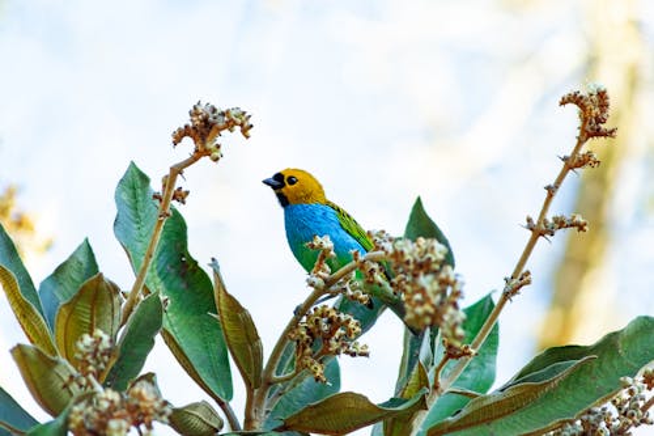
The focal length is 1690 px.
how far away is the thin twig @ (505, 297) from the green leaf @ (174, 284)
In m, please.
0.253 m
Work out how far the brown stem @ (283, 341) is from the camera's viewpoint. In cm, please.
106.3 cm
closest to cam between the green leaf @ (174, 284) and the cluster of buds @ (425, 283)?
the cluster of buds
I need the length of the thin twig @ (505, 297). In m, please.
0.223 m
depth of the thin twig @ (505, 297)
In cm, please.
105.1 cm
